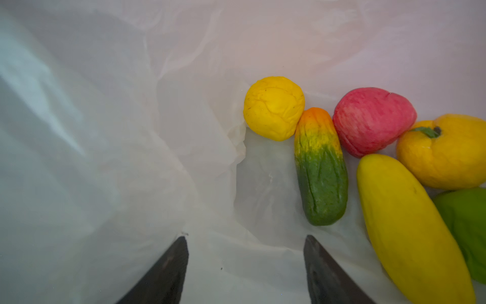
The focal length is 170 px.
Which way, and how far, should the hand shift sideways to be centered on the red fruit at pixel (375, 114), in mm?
right: 124mm
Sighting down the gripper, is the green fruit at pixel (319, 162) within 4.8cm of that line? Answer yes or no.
no
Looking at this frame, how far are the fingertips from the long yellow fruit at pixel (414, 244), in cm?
13.5cm
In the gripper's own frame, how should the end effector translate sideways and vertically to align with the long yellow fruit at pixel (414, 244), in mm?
right: 130mm; down: 31mm
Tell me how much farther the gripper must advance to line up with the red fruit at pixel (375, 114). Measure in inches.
3.6in
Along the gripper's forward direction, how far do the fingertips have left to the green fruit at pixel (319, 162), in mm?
87mm
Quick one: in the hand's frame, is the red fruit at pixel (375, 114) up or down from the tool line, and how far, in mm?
up: 42mm
